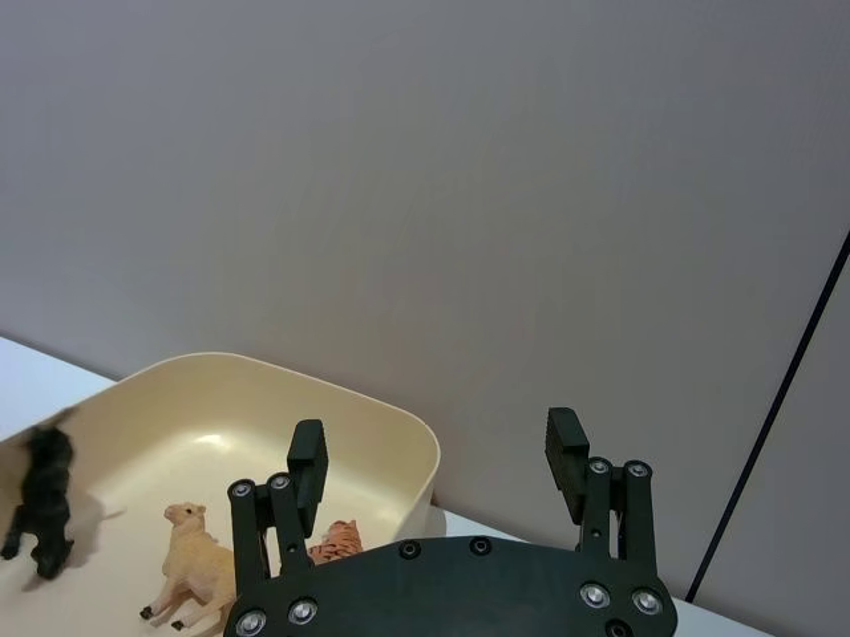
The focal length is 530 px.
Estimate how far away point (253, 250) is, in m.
0.383
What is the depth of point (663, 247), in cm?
26.4
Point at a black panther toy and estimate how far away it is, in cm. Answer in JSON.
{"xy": [43, 516], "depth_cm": 31.8}
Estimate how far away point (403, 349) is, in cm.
36.3
